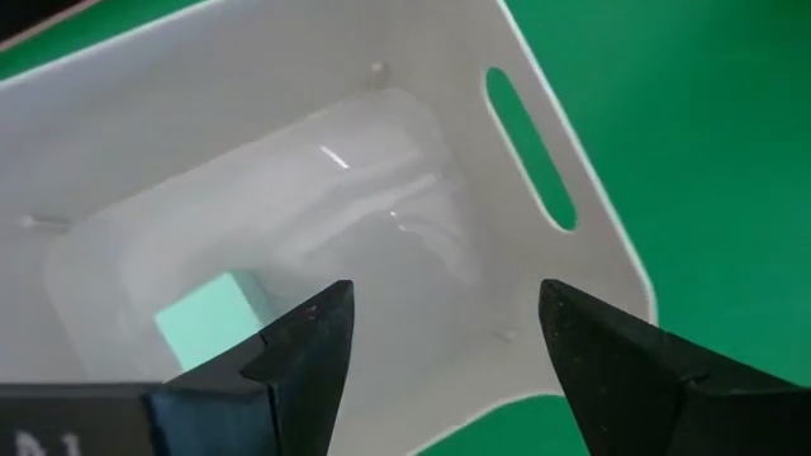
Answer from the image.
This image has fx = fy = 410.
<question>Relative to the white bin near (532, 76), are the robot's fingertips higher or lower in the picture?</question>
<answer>lower</answer>
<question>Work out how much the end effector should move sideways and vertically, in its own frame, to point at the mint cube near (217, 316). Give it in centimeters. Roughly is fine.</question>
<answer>8 cm left, 2 cm down</answer>
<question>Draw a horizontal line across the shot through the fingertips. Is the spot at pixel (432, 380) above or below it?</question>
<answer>below</answer>
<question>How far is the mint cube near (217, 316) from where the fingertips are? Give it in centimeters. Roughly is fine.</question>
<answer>~9 cm</answer>
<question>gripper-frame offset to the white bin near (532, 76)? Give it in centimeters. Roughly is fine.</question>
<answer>2 cm right, 6 cm up, 2 cm forward</answer>
